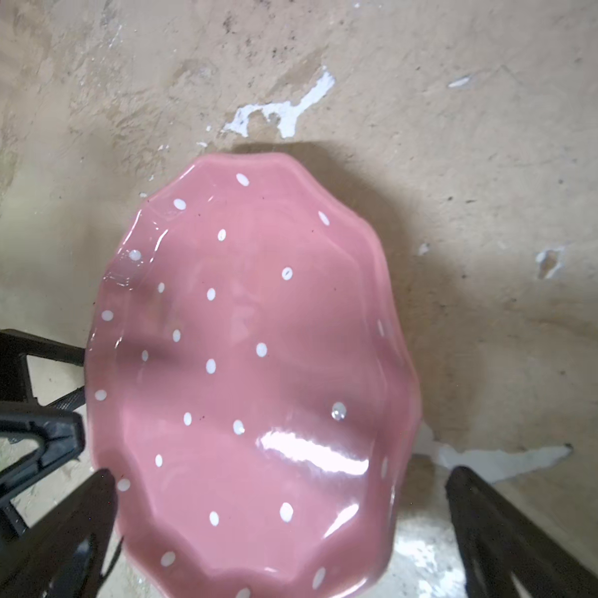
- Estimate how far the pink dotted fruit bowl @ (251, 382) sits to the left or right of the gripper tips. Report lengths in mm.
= 13 left
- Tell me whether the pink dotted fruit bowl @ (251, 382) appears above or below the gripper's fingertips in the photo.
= above
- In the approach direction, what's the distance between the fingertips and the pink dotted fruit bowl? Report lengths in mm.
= 59
